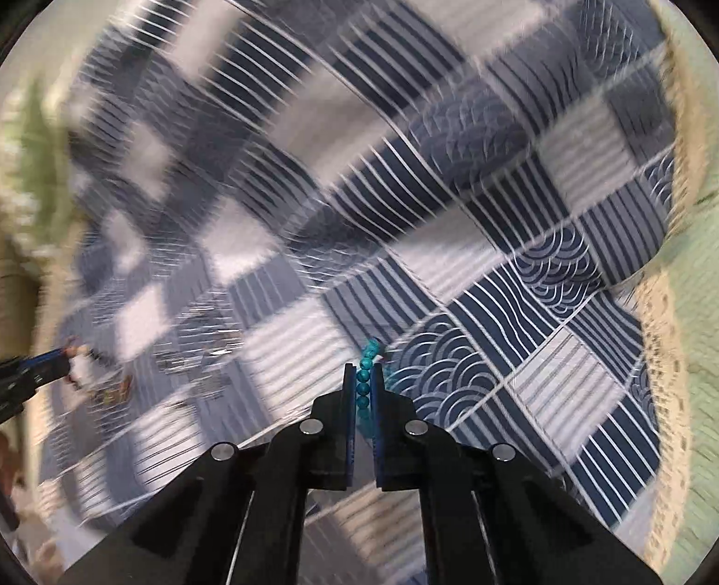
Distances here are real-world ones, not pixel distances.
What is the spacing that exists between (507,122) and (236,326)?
0.906 ft

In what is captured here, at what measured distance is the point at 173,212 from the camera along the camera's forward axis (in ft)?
0.934

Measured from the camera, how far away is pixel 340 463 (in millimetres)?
64

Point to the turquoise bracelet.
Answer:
[364, 386]

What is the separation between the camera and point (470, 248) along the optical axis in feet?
0.772

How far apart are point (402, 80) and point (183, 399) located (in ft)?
1.025

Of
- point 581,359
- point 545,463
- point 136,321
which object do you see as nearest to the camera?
point 545,463

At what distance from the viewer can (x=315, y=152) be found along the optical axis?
219 mm

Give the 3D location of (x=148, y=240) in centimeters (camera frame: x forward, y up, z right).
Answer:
(31.5, 7.4, -29.3)

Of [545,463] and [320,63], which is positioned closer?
[545,463]

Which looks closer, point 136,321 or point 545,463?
point 545,463

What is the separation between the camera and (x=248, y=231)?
28.2 cm

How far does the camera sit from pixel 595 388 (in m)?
0.145

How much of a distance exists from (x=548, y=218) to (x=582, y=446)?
0.611 ft

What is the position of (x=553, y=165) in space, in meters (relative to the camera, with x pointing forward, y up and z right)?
(0.176, 0.104, 0.157)

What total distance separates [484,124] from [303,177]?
0.157 metres

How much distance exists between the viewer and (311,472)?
0.202ft

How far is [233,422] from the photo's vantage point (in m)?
0.192
